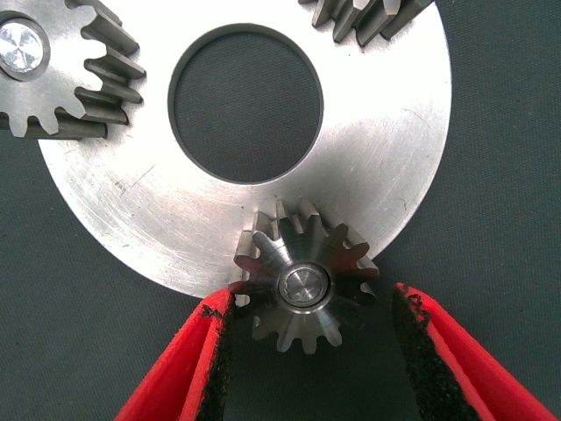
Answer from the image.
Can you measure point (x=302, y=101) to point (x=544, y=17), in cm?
9.4 cm
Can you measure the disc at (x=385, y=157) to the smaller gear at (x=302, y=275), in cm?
5.5 cm
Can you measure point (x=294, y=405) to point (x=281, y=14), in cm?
14.7 cm
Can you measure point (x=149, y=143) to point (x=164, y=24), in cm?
3.8 cm
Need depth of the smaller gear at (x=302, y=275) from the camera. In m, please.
0.090 m
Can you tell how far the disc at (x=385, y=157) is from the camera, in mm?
119 mm
